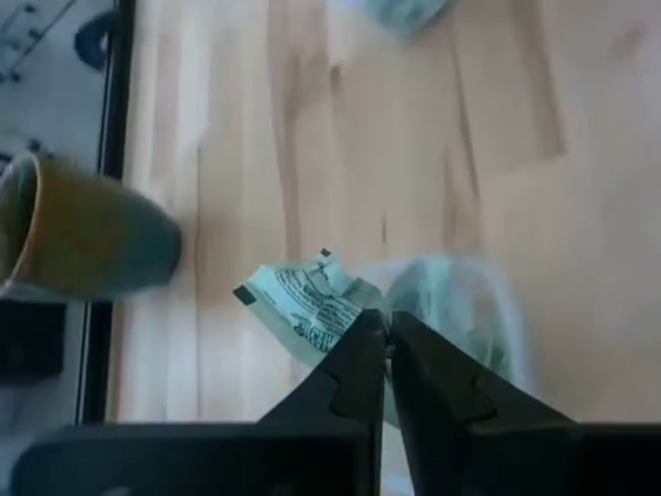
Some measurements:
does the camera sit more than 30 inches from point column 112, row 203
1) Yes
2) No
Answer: 2
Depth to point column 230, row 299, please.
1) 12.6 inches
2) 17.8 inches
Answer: 1
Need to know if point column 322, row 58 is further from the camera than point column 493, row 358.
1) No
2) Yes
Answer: 2
